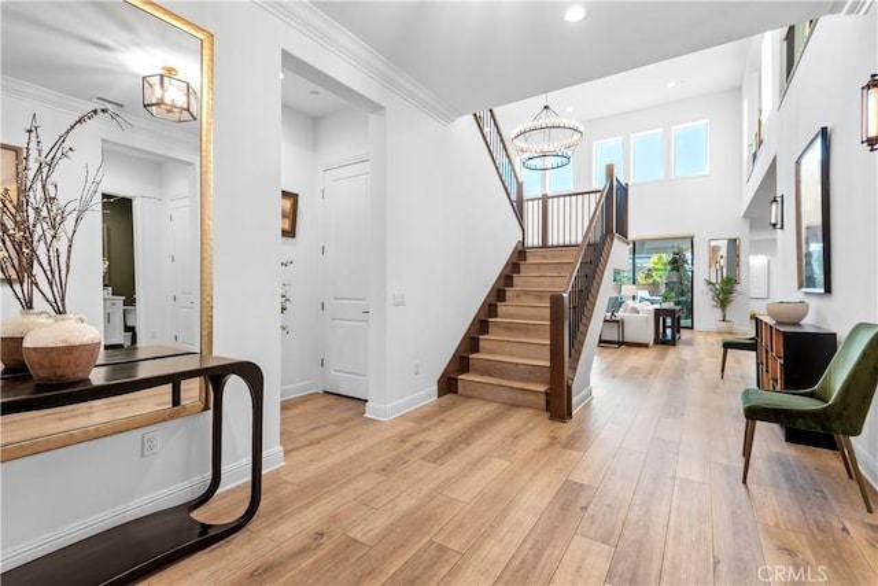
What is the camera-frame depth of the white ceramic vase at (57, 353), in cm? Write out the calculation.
Edge pixels: (22, 348), (101, 348)
True span across the view: about 27.7 cm
Span in pixels = 101 - 22 = 79 px
Focal length: about 410 px
Distance = focal length * true span / span in pixels = 410 * 27.7 / 79 = 143.8 cm
